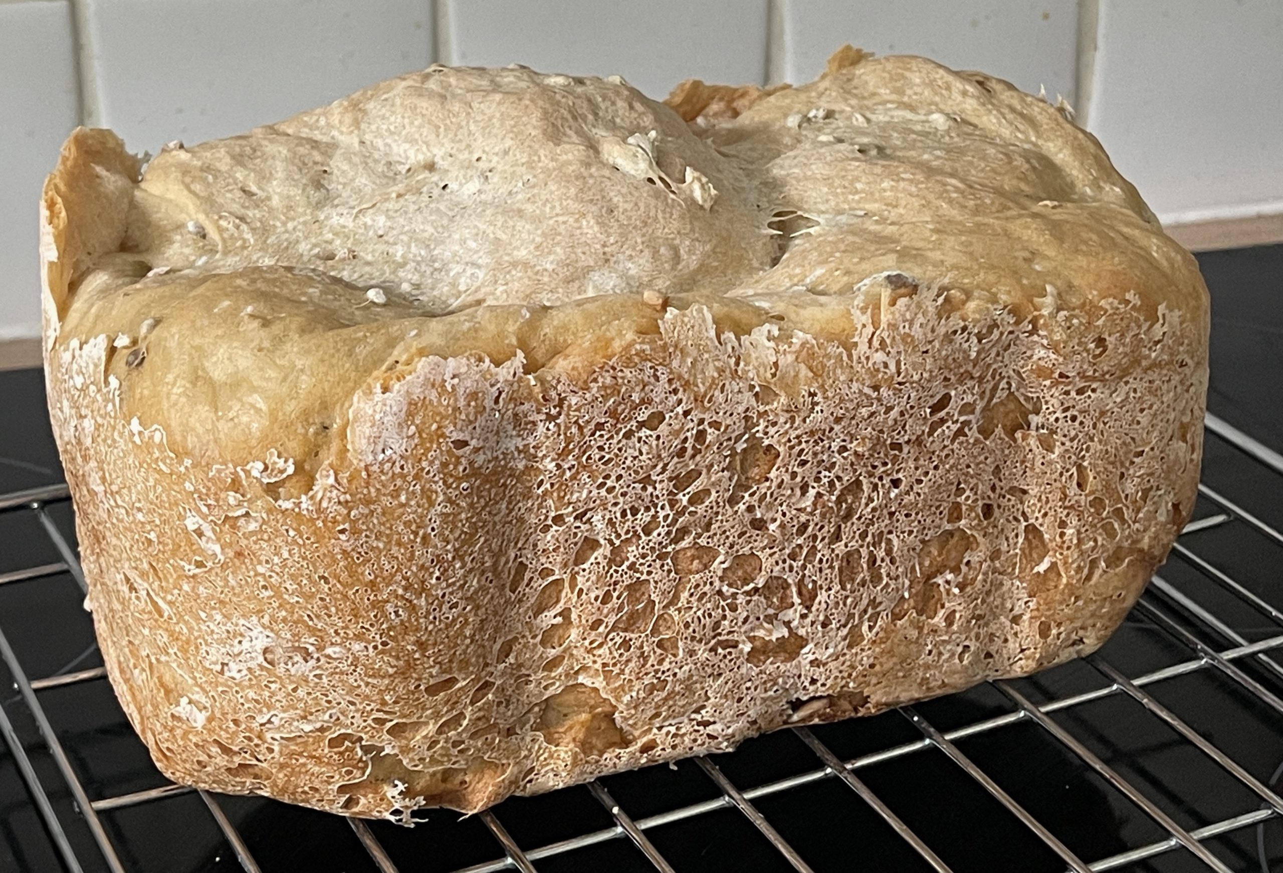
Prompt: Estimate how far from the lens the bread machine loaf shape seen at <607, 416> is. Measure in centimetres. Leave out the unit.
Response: 40

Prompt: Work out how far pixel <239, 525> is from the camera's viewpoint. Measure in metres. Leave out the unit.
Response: 0.39

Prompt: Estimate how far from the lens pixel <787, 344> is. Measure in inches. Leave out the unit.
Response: 16

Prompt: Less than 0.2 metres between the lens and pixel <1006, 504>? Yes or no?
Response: No.

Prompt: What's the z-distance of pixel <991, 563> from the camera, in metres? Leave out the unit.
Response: 0.44

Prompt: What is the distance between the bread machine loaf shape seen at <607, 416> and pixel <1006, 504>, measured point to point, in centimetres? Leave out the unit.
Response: 8

